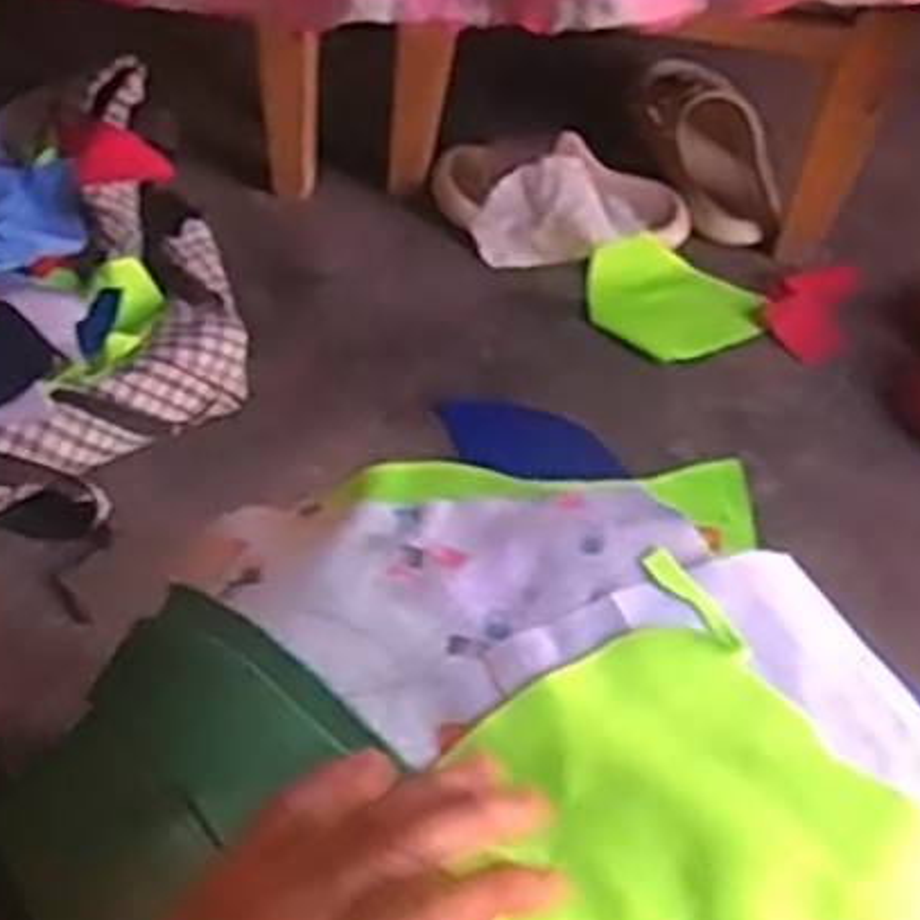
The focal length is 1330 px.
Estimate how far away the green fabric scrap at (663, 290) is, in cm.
120.8
